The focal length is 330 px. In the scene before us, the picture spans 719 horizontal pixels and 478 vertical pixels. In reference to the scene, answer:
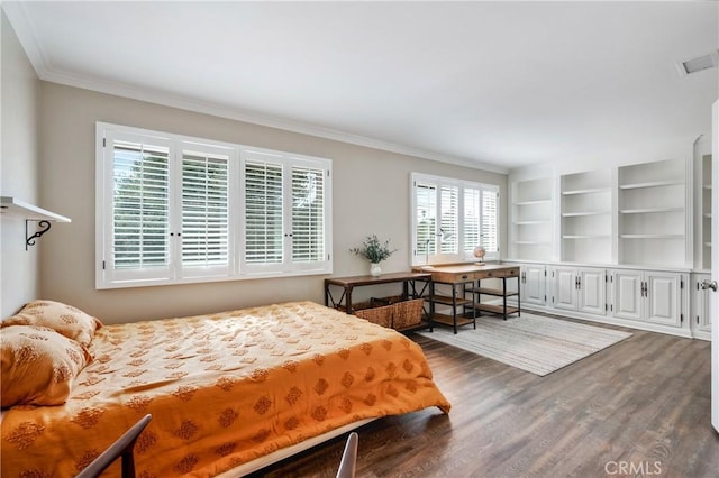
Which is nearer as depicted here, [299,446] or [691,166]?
[299,446]

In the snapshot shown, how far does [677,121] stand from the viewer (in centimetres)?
360

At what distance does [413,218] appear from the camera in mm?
4777

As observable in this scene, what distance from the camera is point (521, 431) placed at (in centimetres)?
212

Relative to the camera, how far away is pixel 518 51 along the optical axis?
2.27 metres

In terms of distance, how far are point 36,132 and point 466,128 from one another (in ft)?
12.9

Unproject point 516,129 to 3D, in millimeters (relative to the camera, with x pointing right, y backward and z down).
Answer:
(1840, -3922, -1286)

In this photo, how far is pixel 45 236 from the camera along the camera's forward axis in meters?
2.54

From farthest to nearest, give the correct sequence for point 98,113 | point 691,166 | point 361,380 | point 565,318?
point 565,318 > point 691,166 > point 98,113 > point 361,380

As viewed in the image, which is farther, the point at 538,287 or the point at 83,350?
the point at 538,287

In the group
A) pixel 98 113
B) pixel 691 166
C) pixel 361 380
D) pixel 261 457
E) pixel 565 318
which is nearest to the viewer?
pixel 261 457

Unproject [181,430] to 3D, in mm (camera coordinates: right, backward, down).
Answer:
(-823, -1544, 885)

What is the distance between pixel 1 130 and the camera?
1788mm

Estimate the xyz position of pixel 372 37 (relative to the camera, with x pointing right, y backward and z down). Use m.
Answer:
(0.08, -2.12, -1.28)

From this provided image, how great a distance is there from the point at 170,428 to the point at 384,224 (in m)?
3.38

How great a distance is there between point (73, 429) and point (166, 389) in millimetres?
342

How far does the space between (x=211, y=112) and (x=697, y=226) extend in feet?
19.1

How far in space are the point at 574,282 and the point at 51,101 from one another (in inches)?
255

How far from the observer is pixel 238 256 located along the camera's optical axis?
10.8ft

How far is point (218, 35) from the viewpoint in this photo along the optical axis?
6.92ft

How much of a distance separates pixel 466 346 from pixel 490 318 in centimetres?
153

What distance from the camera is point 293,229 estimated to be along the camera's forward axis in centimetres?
368

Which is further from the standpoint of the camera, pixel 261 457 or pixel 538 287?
pixel 538 287
